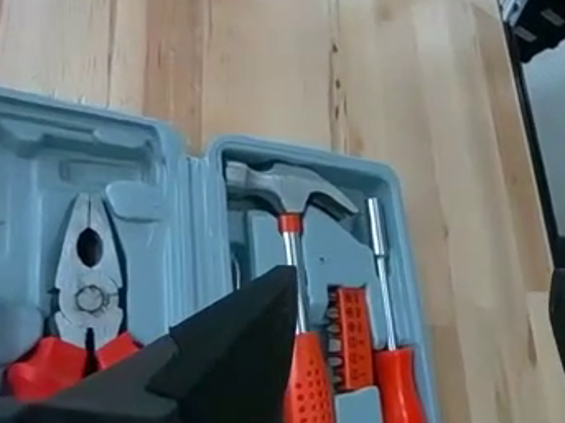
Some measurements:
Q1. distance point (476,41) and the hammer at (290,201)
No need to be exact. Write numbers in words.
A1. twelve inches

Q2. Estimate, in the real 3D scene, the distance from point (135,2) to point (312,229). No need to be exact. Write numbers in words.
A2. six inches

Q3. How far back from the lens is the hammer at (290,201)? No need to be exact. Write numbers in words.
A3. ten inches

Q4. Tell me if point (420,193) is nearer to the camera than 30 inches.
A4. yes

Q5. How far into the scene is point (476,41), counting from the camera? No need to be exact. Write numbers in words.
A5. eighteen inches

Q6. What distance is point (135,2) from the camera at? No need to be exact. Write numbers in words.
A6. eleven inches

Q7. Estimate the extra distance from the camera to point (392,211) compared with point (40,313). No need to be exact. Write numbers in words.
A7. four inches

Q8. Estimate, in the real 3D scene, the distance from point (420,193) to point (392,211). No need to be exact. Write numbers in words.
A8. three inches

